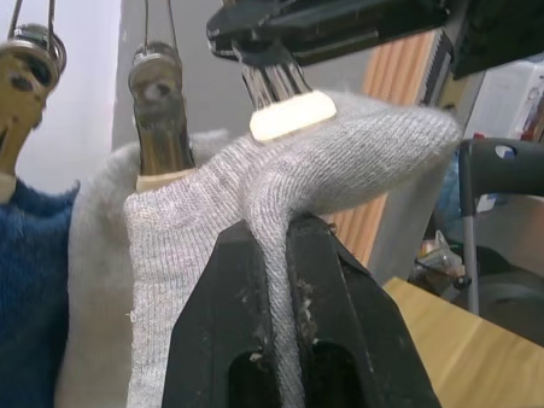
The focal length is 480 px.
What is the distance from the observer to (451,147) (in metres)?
0.109

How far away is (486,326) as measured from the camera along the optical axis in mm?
475

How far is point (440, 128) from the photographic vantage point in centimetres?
10.8

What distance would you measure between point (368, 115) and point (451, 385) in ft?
1.133

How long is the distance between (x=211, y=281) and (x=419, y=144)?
55 millimetres

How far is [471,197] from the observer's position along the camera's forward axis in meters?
0.934

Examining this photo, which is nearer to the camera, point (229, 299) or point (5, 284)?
point (229, 299)

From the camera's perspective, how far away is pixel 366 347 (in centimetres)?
6.5

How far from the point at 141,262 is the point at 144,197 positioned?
16 mm

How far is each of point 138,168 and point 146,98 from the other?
24mm

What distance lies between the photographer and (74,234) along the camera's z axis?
5.49 inches

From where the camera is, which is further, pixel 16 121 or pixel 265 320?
pixel 16 121

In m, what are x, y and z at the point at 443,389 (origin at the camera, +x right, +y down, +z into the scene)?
(0.135, 0.146, 0.381)

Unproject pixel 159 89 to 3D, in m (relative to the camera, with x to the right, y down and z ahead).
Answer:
(-0.030, -0.030, 0.123)

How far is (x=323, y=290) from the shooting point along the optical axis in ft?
0.238

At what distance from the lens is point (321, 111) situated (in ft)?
0.394

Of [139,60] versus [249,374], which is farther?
[139,60]
